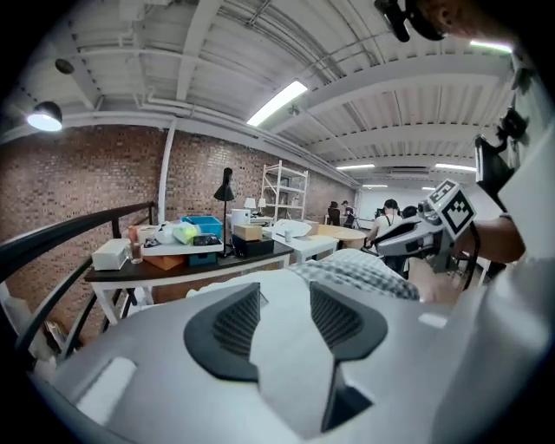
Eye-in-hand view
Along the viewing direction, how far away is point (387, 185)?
Roughly 4.67 m from the viewpoint.

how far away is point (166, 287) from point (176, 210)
I'd say 1.48 m.

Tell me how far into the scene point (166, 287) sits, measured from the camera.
Depth: 1.19 m.

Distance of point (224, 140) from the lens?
I'd estimate 2.47 m.

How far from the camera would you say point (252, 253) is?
I'd estimate 0.76 m.

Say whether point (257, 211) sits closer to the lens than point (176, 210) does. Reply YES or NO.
NO.

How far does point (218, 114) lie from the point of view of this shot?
Somewhere near 1.85 m.

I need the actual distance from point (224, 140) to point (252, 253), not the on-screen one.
Straight line: 2.77 m.

